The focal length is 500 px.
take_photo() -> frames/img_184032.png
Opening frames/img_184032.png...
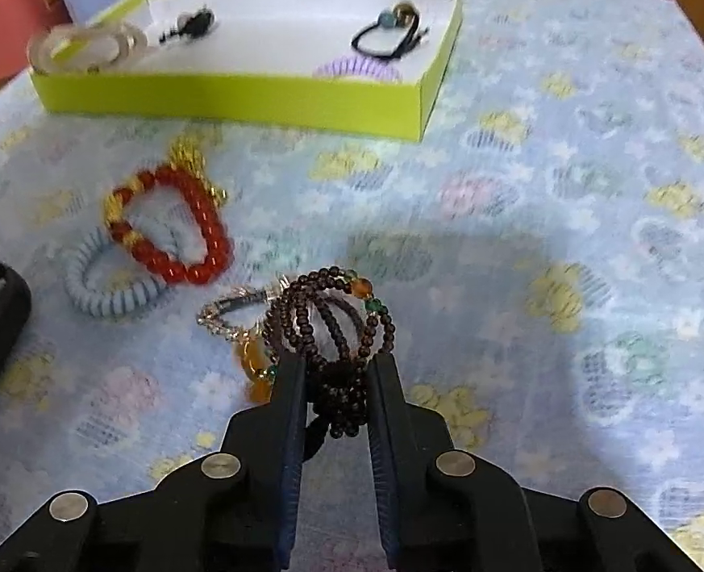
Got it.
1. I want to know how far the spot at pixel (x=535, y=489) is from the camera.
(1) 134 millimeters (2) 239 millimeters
1
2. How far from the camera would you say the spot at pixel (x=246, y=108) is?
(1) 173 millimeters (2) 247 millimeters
2
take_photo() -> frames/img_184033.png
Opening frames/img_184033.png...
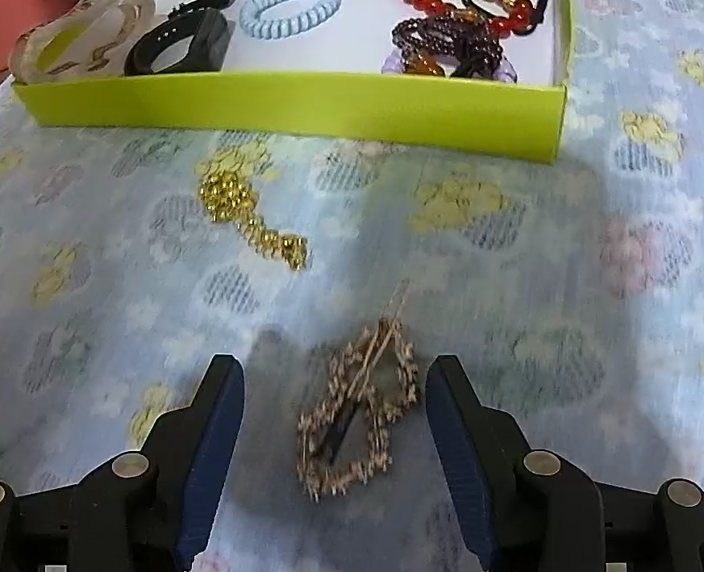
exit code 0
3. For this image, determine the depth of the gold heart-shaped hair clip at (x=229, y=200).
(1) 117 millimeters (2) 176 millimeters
2
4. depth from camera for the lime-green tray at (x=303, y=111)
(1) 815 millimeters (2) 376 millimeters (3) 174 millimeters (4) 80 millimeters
3
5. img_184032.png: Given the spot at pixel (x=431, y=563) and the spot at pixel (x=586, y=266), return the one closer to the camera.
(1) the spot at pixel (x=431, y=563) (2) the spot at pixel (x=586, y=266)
1
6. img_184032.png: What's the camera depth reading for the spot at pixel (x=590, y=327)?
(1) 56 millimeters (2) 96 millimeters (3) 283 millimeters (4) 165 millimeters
4
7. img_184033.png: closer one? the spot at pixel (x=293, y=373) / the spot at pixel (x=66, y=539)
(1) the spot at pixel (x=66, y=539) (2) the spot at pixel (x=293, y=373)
1
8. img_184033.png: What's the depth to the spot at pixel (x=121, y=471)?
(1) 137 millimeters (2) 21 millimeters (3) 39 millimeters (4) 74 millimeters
4
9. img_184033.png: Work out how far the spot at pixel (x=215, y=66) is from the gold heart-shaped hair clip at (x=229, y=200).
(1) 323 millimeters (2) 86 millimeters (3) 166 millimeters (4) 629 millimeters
2
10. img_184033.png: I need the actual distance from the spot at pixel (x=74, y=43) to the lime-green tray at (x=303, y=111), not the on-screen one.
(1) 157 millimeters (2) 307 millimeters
1
